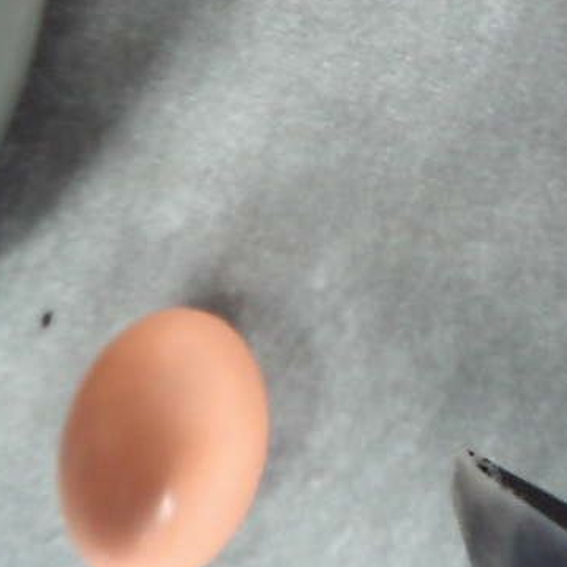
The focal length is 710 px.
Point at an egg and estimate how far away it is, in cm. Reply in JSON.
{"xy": [165, 449], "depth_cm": 13.8}
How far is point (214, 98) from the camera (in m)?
0.176
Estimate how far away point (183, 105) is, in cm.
17.7
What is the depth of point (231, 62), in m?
0.176
